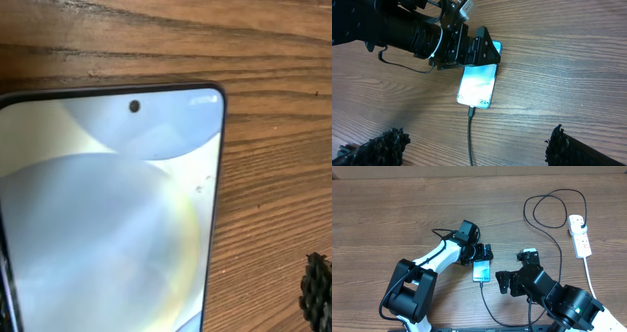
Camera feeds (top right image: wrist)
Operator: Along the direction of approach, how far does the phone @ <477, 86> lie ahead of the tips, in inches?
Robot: 9.4
